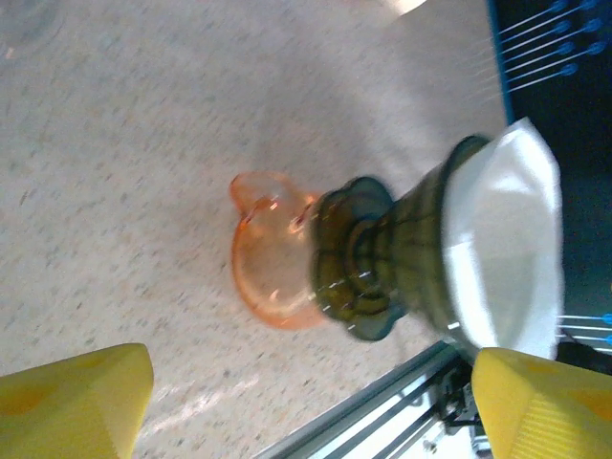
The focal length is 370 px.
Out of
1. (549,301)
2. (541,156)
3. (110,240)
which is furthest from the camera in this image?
(110,240)

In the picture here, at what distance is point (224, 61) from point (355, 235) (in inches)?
6.72

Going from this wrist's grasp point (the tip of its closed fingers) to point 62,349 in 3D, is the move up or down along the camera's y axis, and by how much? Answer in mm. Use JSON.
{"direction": "down", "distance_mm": 29}

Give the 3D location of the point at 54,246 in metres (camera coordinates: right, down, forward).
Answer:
(-0.133, 0.009, 0.195)

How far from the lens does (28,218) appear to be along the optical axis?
189mm

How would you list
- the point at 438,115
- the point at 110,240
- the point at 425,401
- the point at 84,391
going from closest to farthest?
the point at 84,391 → the point at 110,240 → the point at 425,401 → the point at 438,115

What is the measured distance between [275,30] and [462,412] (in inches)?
17.44

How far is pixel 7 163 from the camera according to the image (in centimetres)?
18.6

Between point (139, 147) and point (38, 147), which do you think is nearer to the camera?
point (38, 147)

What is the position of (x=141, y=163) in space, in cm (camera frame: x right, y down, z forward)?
(-10.2, -4.1, 22.9)

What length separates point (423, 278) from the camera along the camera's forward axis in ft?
0.480

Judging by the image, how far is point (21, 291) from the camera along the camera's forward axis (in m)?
0.184

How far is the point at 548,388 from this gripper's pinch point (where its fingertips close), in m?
0.050

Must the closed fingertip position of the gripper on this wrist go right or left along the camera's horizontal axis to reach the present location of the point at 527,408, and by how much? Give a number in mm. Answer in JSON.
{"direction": "right", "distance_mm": 41}

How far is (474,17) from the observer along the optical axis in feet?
1.996

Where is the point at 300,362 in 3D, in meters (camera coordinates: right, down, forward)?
(-0.004, 0.106, 0.294)

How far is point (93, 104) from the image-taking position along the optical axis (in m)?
0.215

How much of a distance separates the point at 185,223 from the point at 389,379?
9.90 inches

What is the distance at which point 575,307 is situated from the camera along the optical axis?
653mm

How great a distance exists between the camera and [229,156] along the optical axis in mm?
272

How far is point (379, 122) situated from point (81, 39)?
0.279 m

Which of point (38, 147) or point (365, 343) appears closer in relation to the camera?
point (38, 147)

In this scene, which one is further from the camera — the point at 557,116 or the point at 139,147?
the point at 557,116

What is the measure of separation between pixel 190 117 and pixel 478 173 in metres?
0.193

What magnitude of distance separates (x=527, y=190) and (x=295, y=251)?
17.2cm

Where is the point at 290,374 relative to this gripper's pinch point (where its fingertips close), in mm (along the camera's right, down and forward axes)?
(-13, 78, 193)

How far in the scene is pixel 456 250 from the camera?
0.427ft
